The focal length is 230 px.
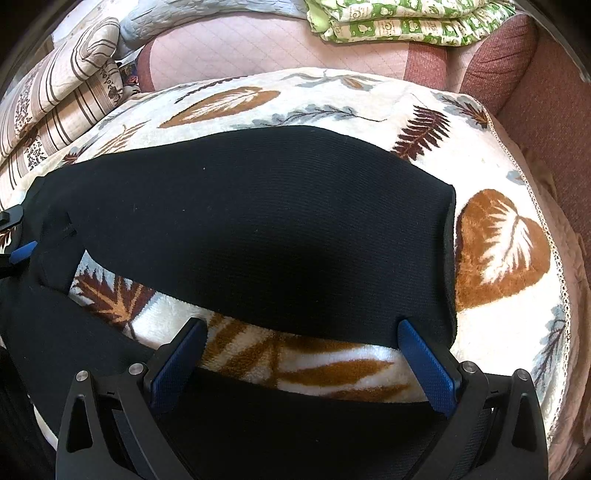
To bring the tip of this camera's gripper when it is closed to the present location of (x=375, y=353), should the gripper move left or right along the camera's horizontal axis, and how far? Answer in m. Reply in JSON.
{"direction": "right", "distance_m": 0.035}

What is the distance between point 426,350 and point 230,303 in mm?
91

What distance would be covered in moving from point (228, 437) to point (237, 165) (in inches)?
5.63

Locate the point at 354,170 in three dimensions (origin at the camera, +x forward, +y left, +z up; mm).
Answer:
(120, -30, 47)

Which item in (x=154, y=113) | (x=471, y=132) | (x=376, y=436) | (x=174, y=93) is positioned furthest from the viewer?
(x=174, y=93)

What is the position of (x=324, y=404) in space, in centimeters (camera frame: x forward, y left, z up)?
(8.6, -1.1, -6.8)

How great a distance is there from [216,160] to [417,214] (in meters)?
0.126

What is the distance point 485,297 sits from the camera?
0.110 metres

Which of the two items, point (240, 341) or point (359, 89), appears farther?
point (359, 89)

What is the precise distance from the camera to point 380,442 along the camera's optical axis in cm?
6.8

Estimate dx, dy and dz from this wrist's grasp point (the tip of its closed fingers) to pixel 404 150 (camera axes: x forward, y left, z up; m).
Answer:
(0.049, -0.094, 0.132)

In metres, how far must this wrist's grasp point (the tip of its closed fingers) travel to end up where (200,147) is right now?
0.131

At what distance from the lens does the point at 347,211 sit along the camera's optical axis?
0.114 metres

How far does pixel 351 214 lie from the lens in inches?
4.50

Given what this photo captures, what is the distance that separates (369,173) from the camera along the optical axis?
0.399 ft

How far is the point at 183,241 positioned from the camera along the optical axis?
114mm

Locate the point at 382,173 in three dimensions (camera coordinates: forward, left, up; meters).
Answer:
(0.123, -0.049, 0.048)

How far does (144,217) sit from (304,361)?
13.1cm

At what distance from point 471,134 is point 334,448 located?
0.364 meters

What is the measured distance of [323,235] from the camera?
11.1 cm

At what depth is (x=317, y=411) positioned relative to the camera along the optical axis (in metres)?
0.084

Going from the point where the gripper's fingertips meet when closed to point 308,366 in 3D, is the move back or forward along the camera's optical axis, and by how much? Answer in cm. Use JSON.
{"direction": "back", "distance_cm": 3.5}

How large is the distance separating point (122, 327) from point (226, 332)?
0.079 m

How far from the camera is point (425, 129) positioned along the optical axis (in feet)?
0.671

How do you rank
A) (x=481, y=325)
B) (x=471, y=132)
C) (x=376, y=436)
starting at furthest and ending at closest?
(x=471, y=132), (x=481, y=325), (x=376, y=436)

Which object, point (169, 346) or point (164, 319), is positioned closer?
point (169, 346)

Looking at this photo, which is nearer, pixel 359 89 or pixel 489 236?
pixel 489 236
